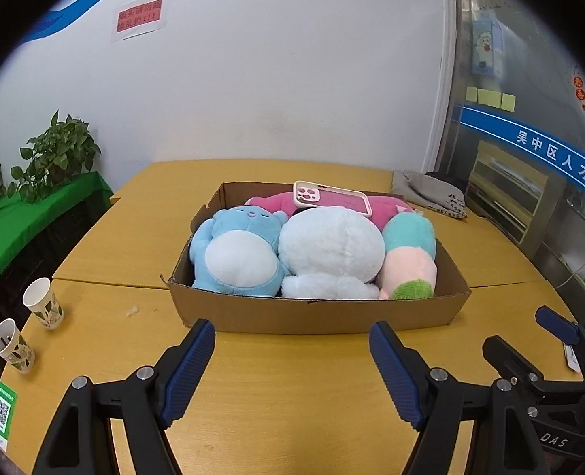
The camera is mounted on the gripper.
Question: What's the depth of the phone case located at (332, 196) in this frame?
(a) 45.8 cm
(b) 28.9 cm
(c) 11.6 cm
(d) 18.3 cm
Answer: a

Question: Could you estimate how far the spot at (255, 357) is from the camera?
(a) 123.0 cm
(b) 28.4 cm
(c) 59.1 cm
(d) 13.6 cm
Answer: b

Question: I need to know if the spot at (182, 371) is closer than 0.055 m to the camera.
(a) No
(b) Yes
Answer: a

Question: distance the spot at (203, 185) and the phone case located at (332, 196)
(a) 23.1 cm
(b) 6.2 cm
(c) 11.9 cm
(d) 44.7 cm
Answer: d

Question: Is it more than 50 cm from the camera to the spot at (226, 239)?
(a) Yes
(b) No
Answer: b

